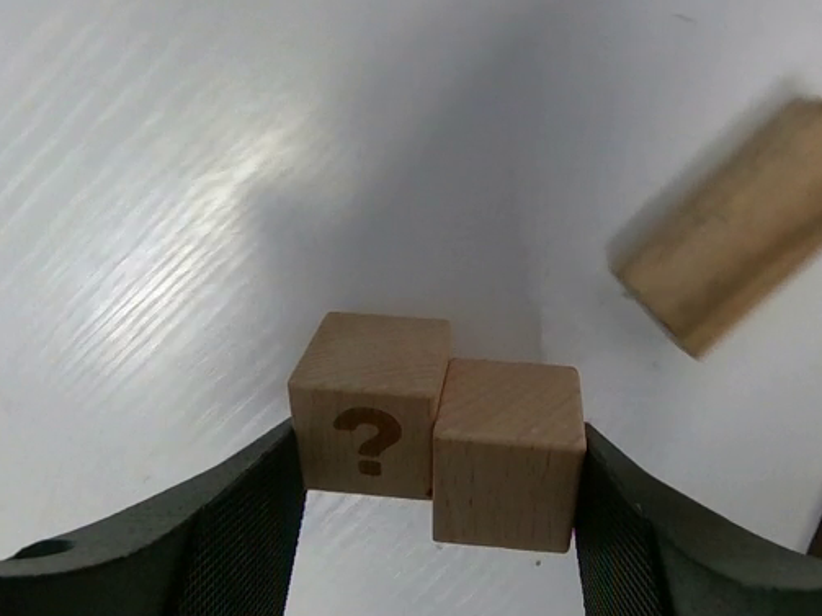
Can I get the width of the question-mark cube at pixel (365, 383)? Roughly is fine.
The question-mark cube at pixel (365, 383): about 3 cm.
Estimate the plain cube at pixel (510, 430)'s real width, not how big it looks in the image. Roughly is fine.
My estimate is 3 cm.
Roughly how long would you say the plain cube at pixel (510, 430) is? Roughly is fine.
Around 4 cm long.
